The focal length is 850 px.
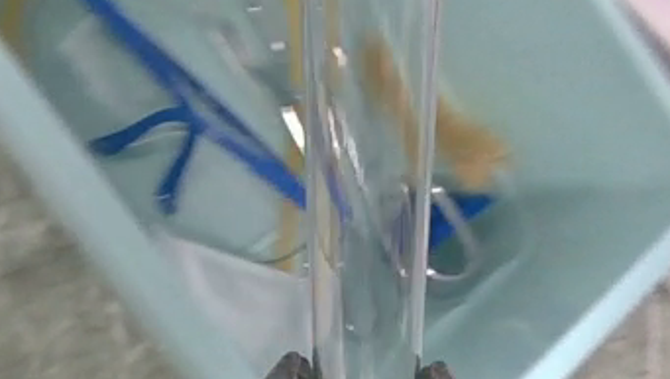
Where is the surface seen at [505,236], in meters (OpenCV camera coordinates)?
(0.081, 0.023, 0.397)

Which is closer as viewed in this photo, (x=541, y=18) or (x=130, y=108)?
(x=541, y=18)

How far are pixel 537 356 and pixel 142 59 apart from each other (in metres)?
0.208

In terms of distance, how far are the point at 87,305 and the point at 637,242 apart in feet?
0.735

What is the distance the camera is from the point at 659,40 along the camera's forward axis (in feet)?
1.690

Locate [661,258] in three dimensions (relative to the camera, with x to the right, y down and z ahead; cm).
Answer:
(11.8, 2.5, 29.7)

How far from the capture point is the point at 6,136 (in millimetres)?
231

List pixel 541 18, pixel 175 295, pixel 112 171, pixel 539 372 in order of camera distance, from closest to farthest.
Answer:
pixel 175 295
pixel 539 372
pixel 541 18
pixel 112 171

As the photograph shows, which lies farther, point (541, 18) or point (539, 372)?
point (541, 18)

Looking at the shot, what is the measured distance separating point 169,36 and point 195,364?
220mm

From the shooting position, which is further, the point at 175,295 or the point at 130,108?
the point at 130,108

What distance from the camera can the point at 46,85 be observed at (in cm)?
37.9

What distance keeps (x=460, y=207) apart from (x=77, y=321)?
0.572 ft

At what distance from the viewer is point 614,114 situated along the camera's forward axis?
34.2 cm

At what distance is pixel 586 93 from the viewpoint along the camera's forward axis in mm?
347

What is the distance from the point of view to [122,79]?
0.390 metres

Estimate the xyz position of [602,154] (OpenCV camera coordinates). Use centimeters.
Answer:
(11.4, -1.5, 35.5)

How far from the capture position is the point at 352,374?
135 millimetres

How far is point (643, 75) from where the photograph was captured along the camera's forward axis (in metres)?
0.322

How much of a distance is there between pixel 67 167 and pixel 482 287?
0.207 m

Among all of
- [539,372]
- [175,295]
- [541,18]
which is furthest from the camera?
[541,18]

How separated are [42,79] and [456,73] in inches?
7.18

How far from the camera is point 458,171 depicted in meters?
0.389
